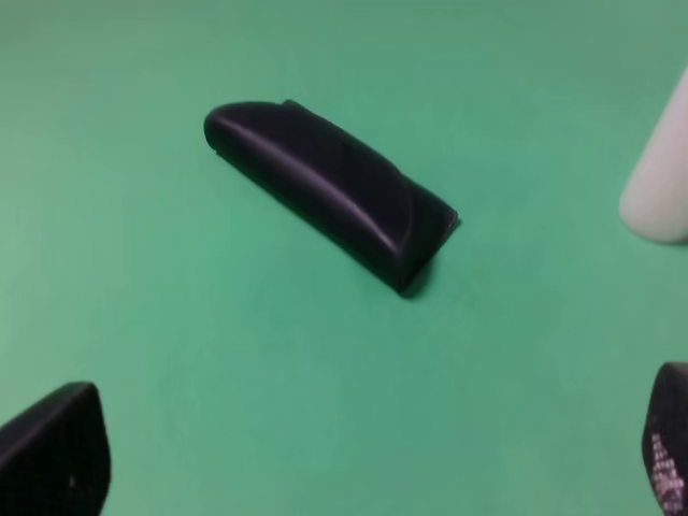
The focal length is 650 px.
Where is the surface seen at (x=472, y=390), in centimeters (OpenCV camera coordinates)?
(7.0, 7.4, 35.5)

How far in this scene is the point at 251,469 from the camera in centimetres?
34.2

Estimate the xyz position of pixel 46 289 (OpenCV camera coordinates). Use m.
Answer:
(-0.183, 0.022, 0.409)

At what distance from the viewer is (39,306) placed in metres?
0.40

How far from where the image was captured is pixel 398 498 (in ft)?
1.08

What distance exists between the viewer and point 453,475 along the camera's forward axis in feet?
1.09

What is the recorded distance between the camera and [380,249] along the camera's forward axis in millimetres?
370

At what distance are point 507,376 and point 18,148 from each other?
1.216 feet

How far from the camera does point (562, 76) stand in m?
0.47

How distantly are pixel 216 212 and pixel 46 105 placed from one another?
173mm

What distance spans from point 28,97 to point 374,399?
0.35m

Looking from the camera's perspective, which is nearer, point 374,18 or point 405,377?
point 405,377

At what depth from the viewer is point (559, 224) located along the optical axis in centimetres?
40.8

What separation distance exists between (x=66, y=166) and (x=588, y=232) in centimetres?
35.2

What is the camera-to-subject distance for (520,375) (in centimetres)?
35.8

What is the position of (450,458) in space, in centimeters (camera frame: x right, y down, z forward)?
(5.6, 10.5, 33.7)

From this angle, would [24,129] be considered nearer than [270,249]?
No

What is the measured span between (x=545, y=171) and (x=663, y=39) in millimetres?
156

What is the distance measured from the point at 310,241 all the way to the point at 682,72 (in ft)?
0.95

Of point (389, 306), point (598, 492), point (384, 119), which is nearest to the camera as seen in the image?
point (598, 492)

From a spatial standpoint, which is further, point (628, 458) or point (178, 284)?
point (178, 284)

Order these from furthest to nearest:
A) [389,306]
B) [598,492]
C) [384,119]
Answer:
[384,119], [389,306], [598,492]

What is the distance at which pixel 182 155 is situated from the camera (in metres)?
0.46
